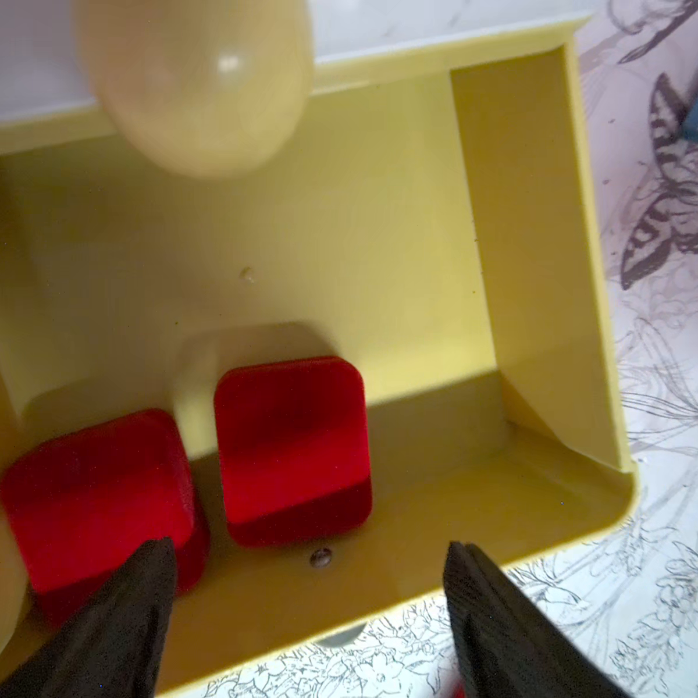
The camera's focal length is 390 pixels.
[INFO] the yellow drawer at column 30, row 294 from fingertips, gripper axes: Left by 99mm, up by 40mm, forward by 68mm.
